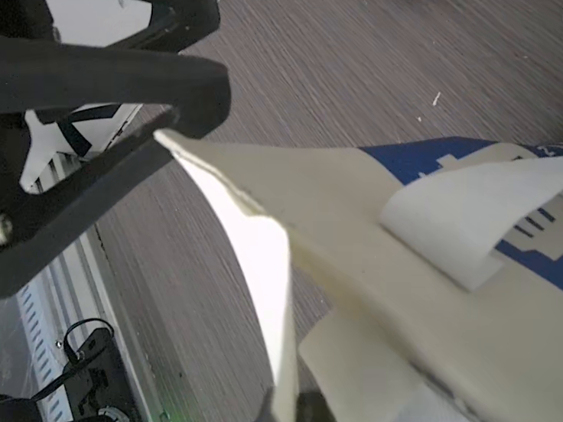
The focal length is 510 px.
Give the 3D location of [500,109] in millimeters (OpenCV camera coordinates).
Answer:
(143, -62, 322)

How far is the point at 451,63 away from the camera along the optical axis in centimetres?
34.5

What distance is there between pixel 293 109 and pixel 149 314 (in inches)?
8.95

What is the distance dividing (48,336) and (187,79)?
52.3cm

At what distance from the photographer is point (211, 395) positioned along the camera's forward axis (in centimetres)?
45.4

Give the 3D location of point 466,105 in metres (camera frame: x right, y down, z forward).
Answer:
(0.126, -0.068, 0.336)

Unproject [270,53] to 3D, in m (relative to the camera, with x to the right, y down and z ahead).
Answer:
(-0.010, -0.134, 0.449)

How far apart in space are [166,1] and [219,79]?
0.160 feet

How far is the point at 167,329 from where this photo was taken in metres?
0.49

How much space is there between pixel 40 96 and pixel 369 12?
32.2 centimetres

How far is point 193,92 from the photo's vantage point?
13.5 cm

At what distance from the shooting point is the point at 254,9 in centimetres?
46.6

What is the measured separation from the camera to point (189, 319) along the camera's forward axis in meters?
0.48

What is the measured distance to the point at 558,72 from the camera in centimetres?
30.2

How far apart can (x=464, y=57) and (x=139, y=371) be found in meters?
0.38

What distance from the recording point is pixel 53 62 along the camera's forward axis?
0.12 meters

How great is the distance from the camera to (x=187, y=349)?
0.48m
